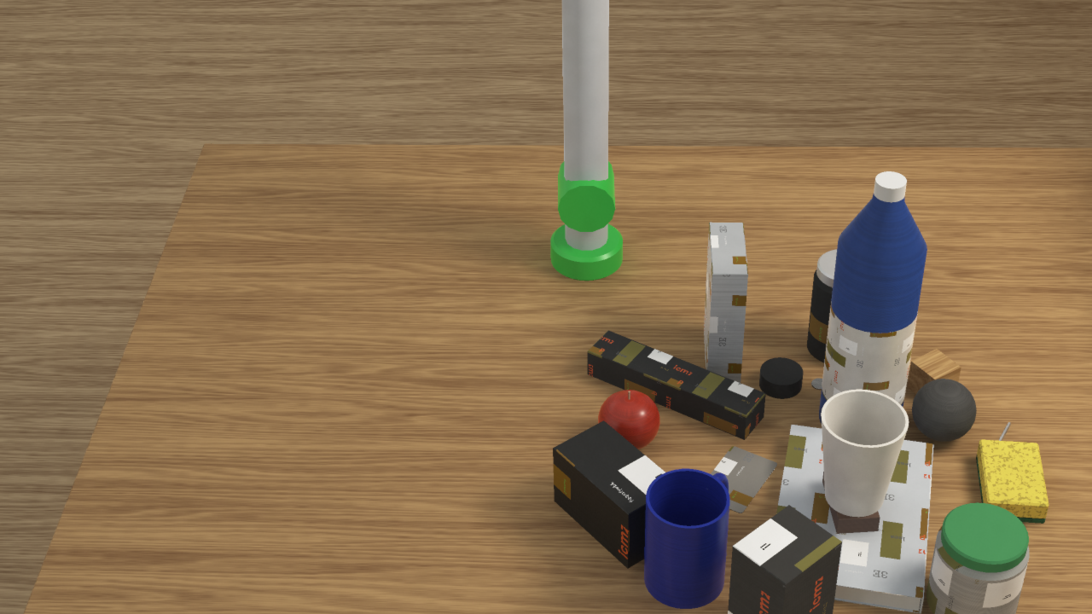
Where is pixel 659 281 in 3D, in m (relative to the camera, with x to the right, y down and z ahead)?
(0.137, -0.031, 1.961)

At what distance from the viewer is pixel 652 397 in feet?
5.86

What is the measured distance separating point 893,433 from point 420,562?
48.3cm

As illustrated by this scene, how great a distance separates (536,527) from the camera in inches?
64.74

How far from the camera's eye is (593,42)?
1.78 meters

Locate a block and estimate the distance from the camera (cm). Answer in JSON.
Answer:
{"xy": [932, 369], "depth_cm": 176.5}

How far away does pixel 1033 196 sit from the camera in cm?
208.5

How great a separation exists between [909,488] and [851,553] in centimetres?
11.4

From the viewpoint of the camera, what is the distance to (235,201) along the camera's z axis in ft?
6.94

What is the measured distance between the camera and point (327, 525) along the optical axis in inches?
65.06

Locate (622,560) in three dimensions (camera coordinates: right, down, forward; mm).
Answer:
(75, 251, 1599)

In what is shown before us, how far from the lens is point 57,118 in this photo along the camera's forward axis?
371.6cm

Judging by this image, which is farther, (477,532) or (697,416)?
(697,416)

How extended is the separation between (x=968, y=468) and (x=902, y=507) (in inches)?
4.60

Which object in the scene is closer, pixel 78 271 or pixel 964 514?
pixel 964 514

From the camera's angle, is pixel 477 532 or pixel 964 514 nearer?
pixel 964 514

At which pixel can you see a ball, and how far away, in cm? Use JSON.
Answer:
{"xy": [943, 410], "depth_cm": 168.7}

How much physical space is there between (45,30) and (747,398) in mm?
2850

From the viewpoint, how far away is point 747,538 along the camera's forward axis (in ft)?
4.76
